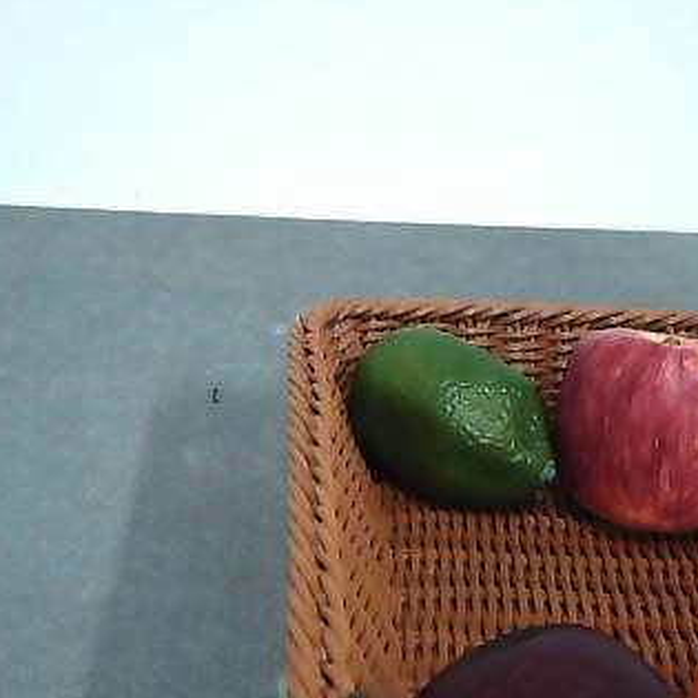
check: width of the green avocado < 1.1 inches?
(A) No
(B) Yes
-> (A)
